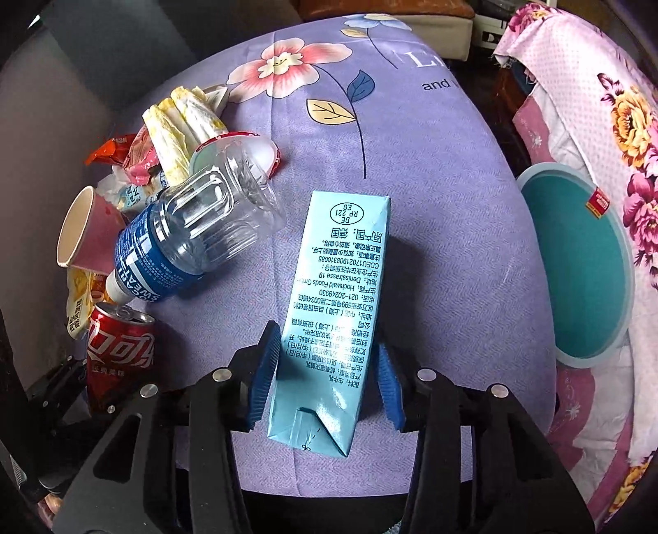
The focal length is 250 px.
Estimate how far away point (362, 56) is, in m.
0.22
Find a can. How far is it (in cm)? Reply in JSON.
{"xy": [119, 349], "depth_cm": 12.6}
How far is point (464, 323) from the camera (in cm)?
13.1
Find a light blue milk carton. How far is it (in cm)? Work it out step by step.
Position in the image: (341, 279)
Opposite edges: (287, 311), (375, 330)
Size in the image = √((375 - 287)² + (330 - 311)²) = 90 px
Physical size ≈ 3.8 cm
Depth = focal length · physical size / size in the image = 250 · 3.8 / 90 = 10.6 cm
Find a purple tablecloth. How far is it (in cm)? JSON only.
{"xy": [432, 185], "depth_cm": 15.9}
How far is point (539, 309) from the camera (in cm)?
12.0
